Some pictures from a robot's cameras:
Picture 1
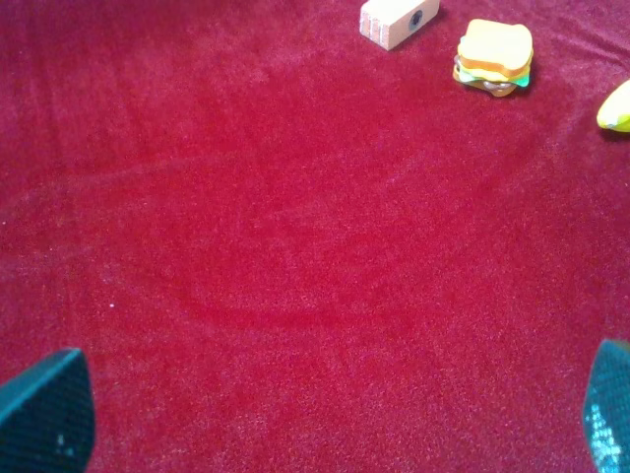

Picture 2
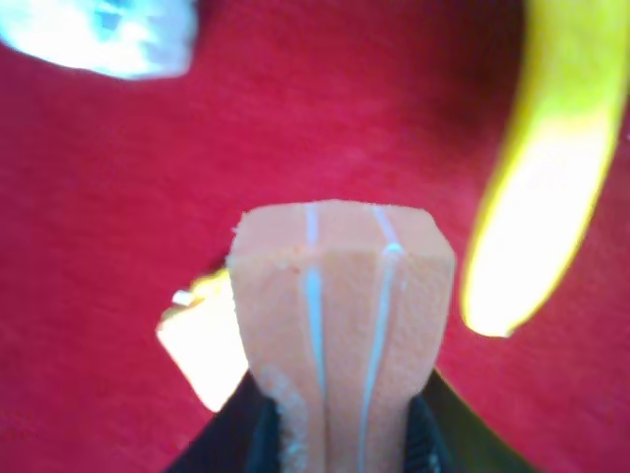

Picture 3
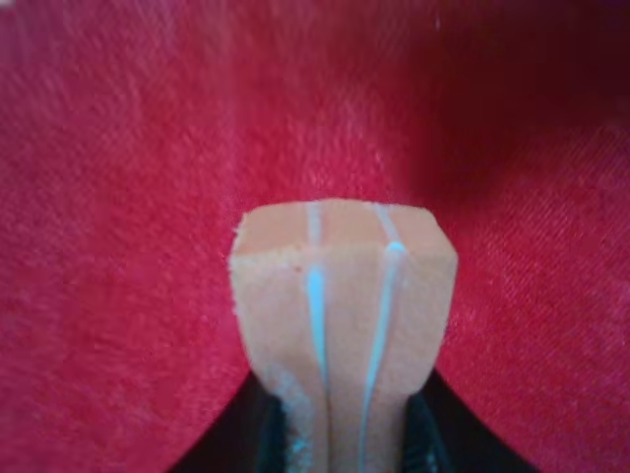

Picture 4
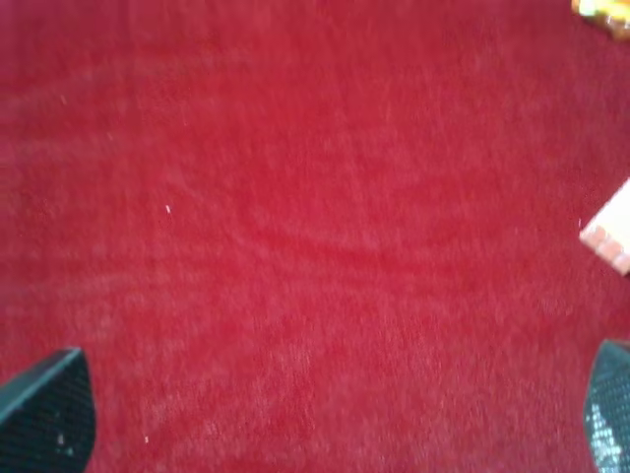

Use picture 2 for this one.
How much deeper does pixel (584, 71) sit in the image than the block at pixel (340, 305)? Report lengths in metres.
0.102
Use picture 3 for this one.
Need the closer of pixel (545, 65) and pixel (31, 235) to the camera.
pixel (545, 65)
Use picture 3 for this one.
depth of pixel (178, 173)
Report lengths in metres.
0.205
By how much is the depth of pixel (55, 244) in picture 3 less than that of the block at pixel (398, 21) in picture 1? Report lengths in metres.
0.275
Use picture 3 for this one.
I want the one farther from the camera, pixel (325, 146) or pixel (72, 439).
pixel (72, 439)
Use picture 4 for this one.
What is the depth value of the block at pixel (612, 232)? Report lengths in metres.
0.345
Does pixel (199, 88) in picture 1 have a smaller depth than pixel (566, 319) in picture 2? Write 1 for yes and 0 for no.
0
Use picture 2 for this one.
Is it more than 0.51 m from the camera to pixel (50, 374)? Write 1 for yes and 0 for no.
0
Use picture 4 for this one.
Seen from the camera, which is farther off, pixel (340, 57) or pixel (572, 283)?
pixel (340, 57)
